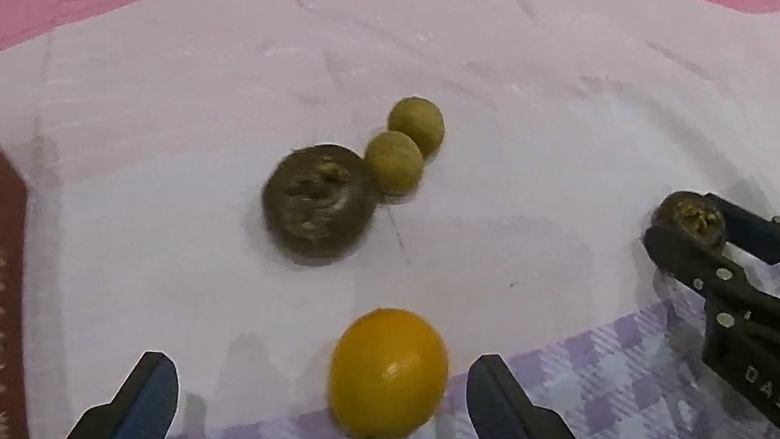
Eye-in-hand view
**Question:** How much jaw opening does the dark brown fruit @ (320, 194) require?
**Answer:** 3.9 cm.

